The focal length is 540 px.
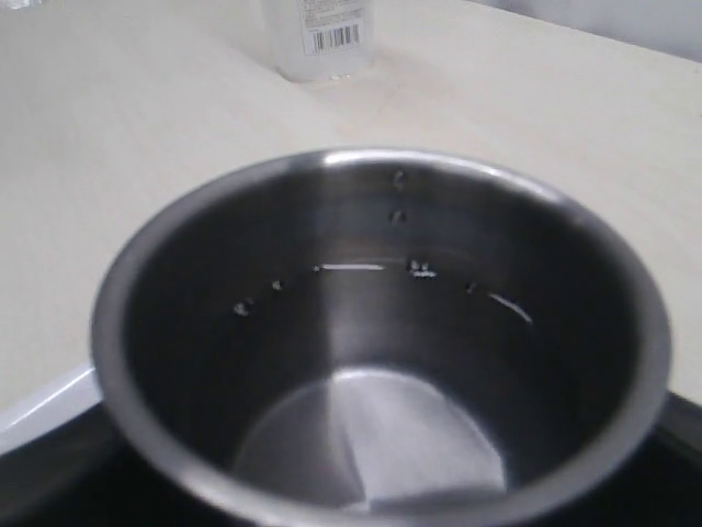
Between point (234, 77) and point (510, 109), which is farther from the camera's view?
point (234, 77)

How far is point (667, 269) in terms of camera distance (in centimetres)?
20.1

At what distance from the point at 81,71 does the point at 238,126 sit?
0.169m

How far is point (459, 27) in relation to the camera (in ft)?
1.368

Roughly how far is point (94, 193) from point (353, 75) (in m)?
0.177

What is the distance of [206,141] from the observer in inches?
11.76

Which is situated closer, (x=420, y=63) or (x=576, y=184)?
(x=576, y=184)

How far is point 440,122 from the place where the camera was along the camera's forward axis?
0.978 feet

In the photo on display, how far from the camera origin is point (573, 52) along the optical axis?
14.35 inches

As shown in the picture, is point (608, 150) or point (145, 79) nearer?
point (608, 150)

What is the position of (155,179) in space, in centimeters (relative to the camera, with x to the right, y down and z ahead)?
(-9.7, -3.1, 27.0)

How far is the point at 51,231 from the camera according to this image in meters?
0.243

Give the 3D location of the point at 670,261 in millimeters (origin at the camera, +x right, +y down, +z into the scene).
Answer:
(120, 8, 204)

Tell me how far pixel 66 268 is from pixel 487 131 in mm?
211

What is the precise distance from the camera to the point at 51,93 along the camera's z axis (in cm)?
36.9

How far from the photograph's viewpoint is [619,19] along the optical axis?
378 millimetres

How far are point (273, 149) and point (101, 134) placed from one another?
108 mm
